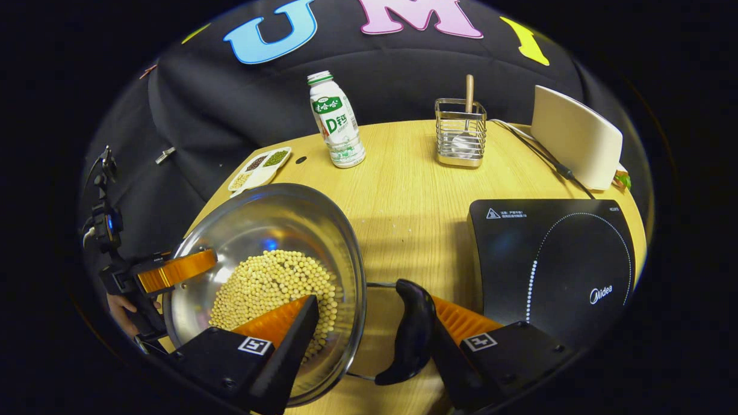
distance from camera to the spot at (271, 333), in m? approximately 0.075m
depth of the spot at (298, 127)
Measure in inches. approximately 24.0in
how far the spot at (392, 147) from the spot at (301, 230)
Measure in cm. approximately 26.3cm
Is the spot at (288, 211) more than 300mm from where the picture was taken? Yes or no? no
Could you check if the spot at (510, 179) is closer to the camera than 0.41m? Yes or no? yes
